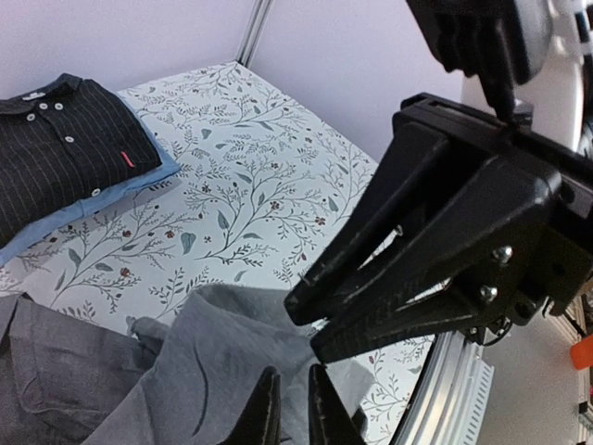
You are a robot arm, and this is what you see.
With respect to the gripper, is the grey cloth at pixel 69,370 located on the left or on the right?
Left, I think.

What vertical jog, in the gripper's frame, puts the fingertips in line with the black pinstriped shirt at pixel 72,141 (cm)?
You'd move 4.0 cm up.

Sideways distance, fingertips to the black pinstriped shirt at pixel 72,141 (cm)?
I'd say 25.7 cm to the left.

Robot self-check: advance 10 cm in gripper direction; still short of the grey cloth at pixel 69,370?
No.

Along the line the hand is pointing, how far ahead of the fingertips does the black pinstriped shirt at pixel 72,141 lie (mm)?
Roughly 243 mm.

